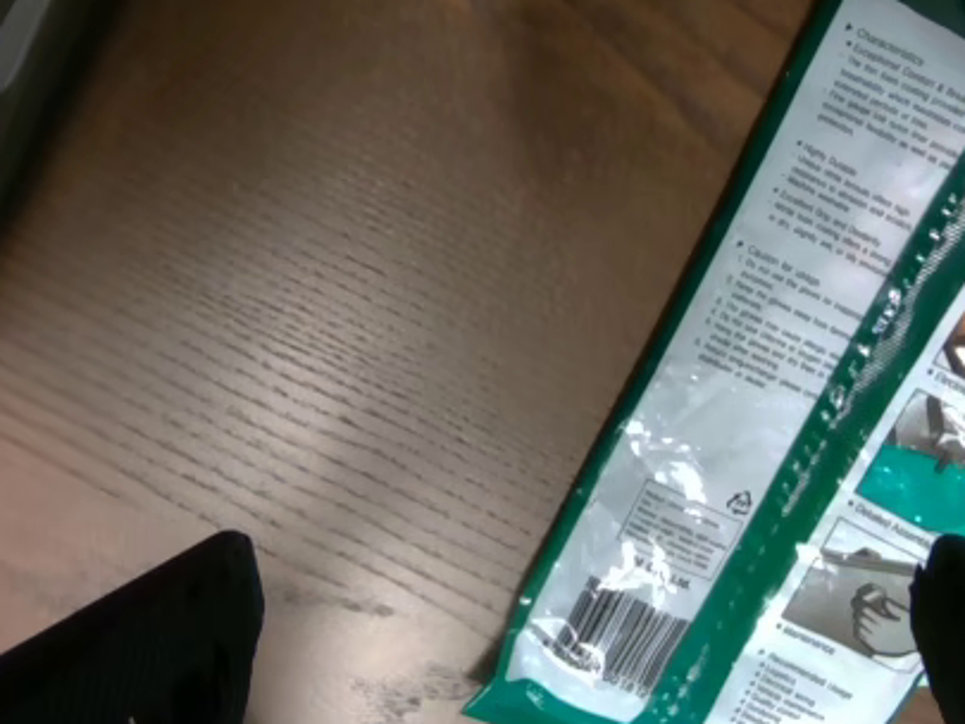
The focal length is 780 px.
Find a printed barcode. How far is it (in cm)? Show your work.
Location: (620, 637)
Edges: (569, 613), (665, 661)
Apparent size = sqrt((665 - 569)^2 + (661 - 613)^2) = 107 px
Real size: about 3.6 cm
Distance from the camera = focal length * real size / apparent size = 780 * 3.6 / 107 = 26.2 cm
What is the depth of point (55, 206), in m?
0.219
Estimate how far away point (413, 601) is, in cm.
25.7
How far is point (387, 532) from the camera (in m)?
0.250
